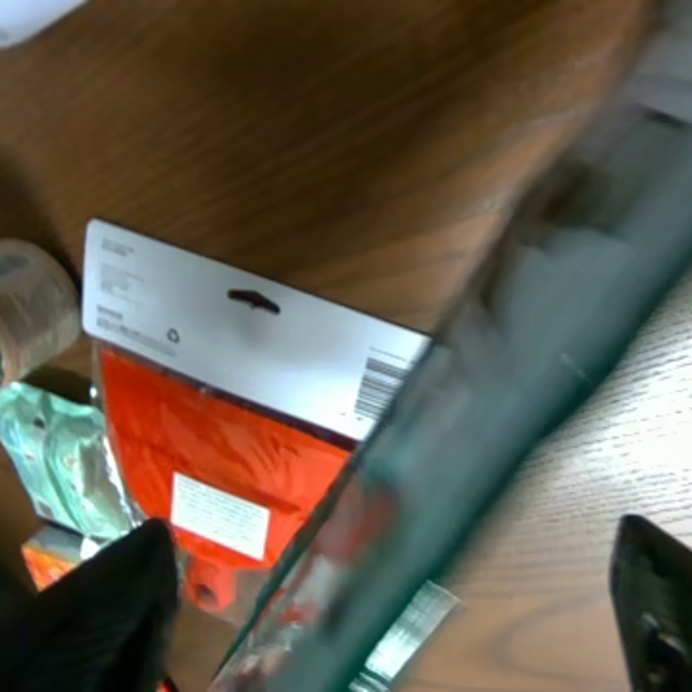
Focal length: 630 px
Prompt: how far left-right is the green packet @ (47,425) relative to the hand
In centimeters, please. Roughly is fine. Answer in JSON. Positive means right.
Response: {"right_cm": -20}

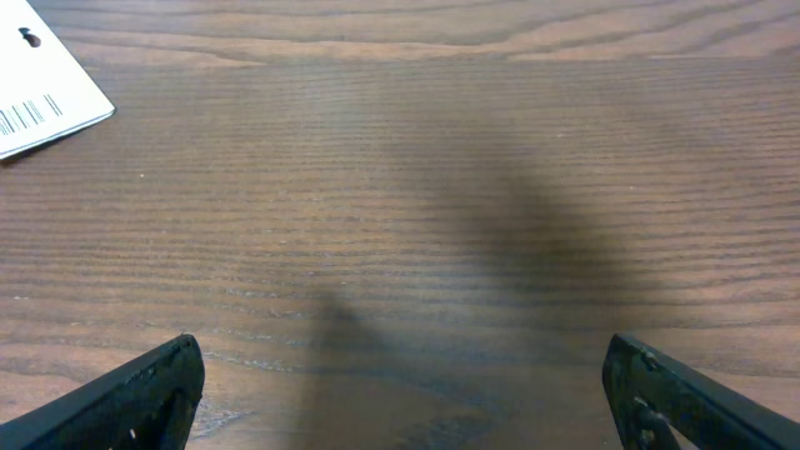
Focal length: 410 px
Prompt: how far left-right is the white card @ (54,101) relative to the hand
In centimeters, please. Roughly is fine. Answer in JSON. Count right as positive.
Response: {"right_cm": -19}

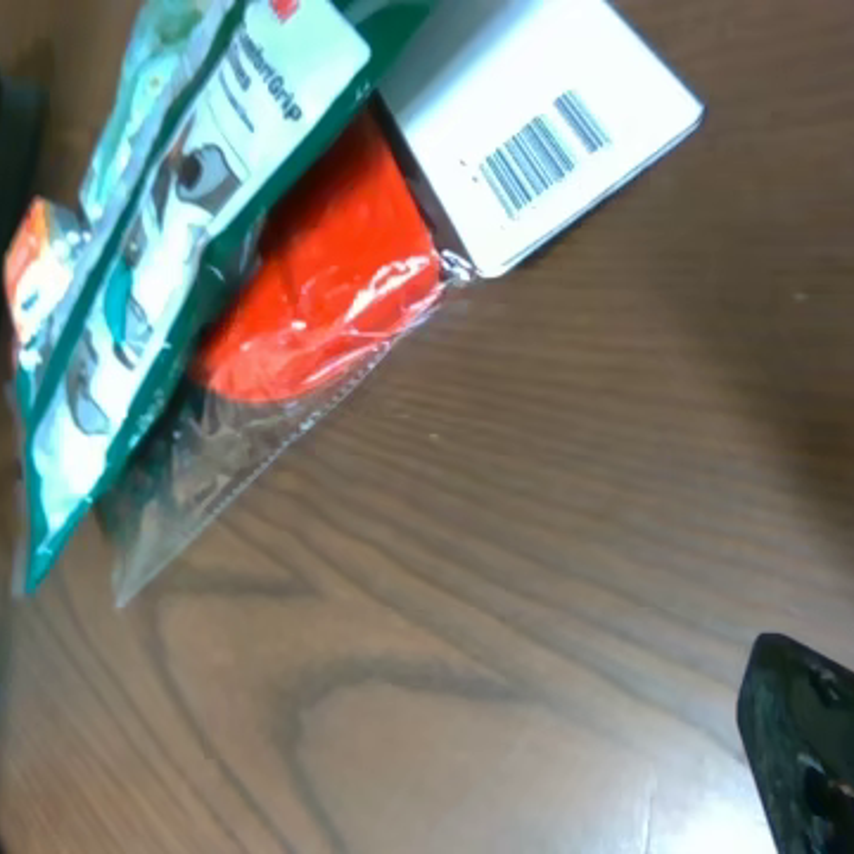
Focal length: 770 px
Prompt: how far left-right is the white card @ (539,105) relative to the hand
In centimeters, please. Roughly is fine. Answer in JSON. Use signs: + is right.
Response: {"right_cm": 5}

